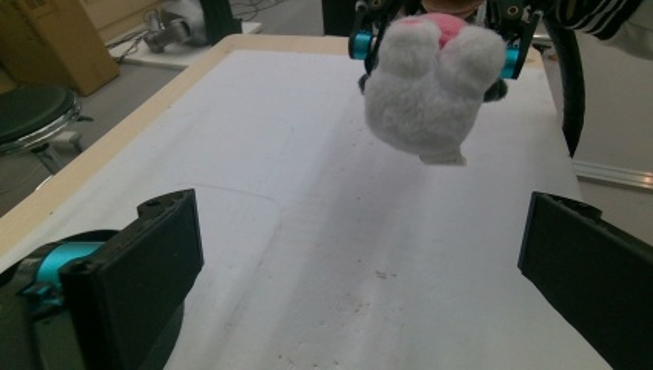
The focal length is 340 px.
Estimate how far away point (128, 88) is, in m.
2.028
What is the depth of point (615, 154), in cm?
97.9
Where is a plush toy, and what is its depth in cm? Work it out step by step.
Position in the image: (436, 73)
Edge pixels: (377, 64), (479, 105)
Size in the image = √((479 − 377)² + (105 − 64)²) = 110 px
Physical size ≈ 4.0 cm
Depth = focal length × physical size ÷ size in the image = 340 × 4.0 ÷ 110 = 12.4 cm
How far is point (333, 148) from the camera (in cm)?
38.3
